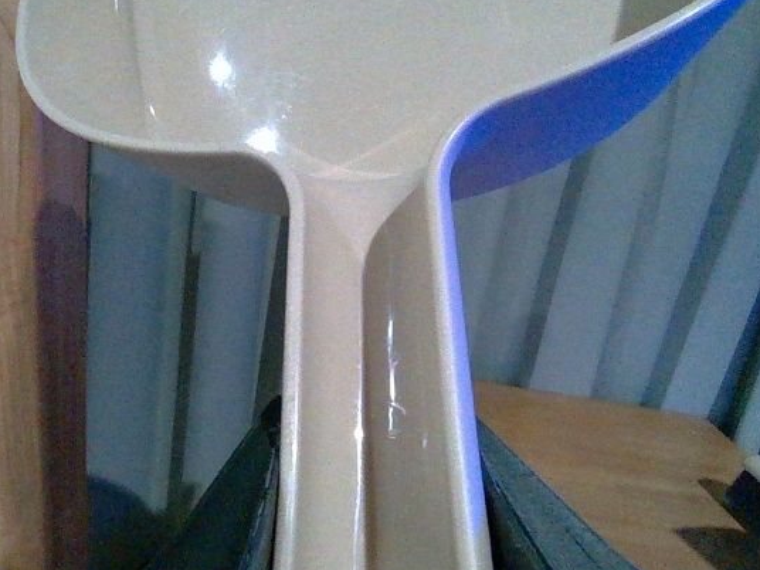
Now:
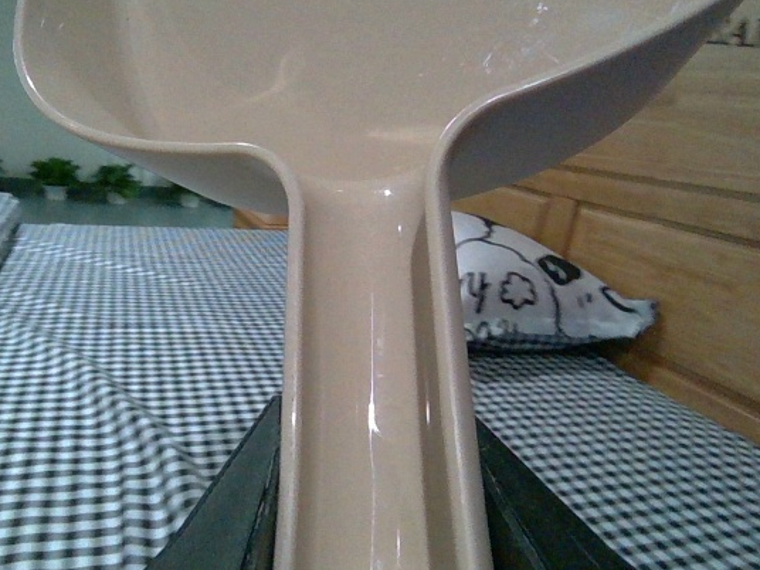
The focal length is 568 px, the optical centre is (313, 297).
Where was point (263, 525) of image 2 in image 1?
on the gripper
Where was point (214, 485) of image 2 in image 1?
on the gripper
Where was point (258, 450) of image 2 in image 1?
on the gripper
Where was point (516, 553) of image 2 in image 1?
on the gripper
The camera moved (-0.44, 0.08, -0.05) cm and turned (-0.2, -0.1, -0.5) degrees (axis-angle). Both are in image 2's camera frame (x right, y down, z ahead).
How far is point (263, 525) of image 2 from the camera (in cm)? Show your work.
Same point in image 1: it moves with the camera, so can't triangulate
Depth by eye ≈ 7.0 cm
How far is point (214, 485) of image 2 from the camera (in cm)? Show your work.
Same point in image 1: it moves with the camera, so can't triangulate
Depth by eye ≈ 7.3 cm
